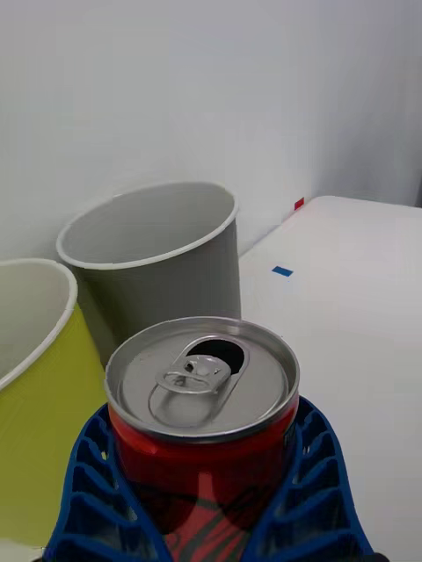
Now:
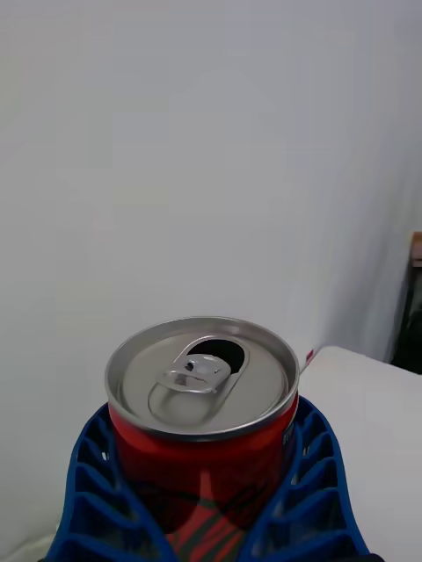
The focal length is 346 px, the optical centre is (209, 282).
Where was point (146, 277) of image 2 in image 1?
[55, 11]
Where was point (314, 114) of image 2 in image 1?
out of view
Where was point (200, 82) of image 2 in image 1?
out of view
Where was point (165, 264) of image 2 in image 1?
[78, 4]
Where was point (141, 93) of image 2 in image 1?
out of view
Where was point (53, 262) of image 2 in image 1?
out of view
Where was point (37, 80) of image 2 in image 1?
out of view
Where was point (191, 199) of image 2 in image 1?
out of view
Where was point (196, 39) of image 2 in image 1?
out of view
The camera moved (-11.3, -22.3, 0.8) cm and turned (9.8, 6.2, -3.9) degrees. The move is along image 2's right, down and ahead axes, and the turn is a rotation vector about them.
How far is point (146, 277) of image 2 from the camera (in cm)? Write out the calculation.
Same point in image 1: (55, 11)
Lens distortion: small
With the camera's turn undone = (55, 11) rotated by (-9.8, -6.2, 3.9) degrees = (44, 76)
Disparity in y = 76 - 277 = -201 px
Pixels from centre = 76 - 282 = -206 px
Depth = (focal length * move down - pixels from centre * move ahead) / disparity = (346 * (-22.3) - (-206) * 0.8) / (-201) = (-7715.8 - (-164.8)) / (-201) = -7551 / (-201) = 37.6 cm
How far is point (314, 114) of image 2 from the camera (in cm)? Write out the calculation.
Same point in image 1: out of view, so can't triangulate
Depth ~ 55.3 cm
